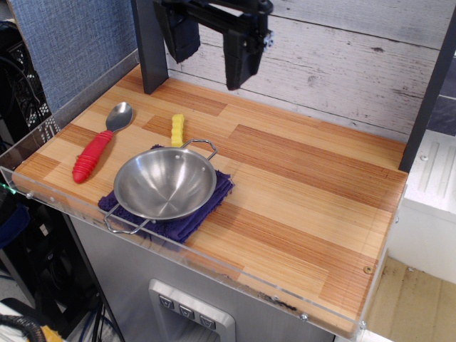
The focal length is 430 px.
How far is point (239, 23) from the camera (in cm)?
26.7
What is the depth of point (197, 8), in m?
0.289
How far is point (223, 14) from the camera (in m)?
0.282
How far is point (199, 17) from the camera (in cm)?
29.0
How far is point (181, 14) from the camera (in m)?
0.301
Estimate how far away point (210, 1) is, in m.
0.263
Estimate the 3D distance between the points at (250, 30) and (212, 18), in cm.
3.0
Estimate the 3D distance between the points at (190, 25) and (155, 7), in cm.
3.1
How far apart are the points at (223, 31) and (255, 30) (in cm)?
2.5
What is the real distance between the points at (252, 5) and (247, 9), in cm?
0.4
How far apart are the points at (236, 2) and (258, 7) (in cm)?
1.4
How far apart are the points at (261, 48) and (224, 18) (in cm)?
3.4
